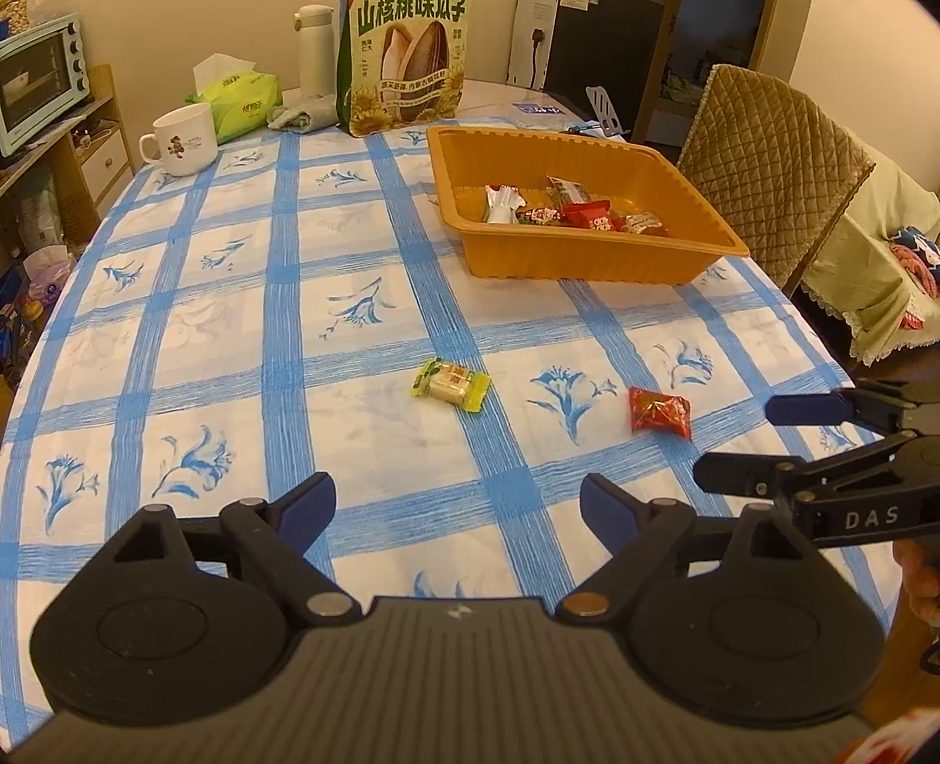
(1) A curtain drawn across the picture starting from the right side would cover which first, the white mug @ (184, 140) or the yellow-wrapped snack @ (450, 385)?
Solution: the yellow-wrapped snack
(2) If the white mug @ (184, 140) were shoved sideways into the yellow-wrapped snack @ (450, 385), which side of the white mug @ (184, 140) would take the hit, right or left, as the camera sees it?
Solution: right
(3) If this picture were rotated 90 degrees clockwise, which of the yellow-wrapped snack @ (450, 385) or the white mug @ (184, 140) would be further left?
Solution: the yellow-wrapped snack
